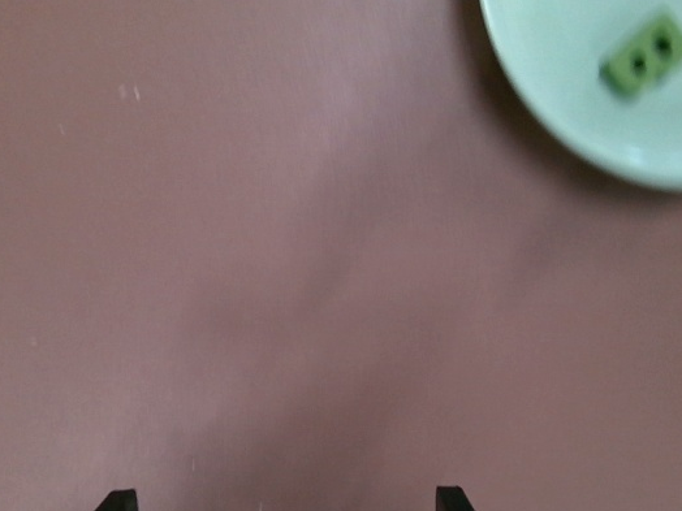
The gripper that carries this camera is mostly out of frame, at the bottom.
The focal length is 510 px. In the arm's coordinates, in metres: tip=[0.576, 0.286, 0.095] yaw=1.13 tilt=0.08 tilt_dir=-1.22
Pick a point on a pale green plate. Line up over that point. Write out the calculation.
Pale green plate: pixel (669, 138)
Spot straight below the gripper: (308, 395)
Gap right in the picture ~ 0.167 m
Gap up in the picture ~ 0.124 m
Picture right, in the arm's axes = (cos(yaw), sin(yaw)) = (cos(1.13), sin(1.13)) = (0.427, 0.904)
Picture up, in the arm's axes = (-sin(yaw), cos(yaw)) = (-0.904, 0.427)
Move = gap right * picture right + gap up * picture up = 0.167 * (0.427, 0.904) + 0.124 * (-0.904, 0.427) = (-0.041, 0.204) m
Goal = tip + move = (0.576, 0.286) + (-0.041, 0.204) = (0.535, 0.490) m
Distance to move = sqrt((-0.041)**2 + 0.204**2) = 0.208 m
Lined up to begin with (within 0.02 m)? 0.208 >= 0.02, so no
